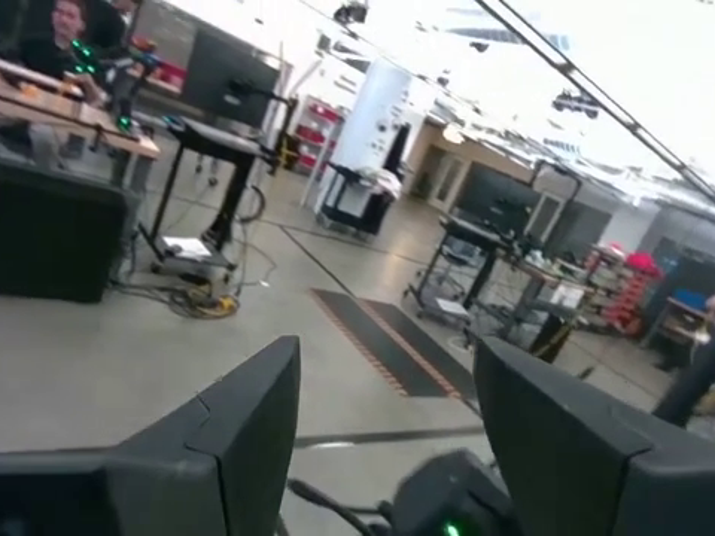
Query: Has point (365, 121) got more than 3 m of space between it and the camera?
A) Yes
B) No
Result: A
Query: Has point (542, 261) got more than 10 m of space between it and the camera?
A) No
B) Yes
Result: A
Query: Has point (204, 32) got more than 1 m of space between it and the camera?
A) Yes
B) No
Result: A
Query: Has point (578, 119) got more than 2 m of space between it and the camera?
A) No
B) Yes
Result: B
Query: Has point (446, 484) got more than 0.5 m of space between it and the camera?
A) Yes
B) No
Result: B
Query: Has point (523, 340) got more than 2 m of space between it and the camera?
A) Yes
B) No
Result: A
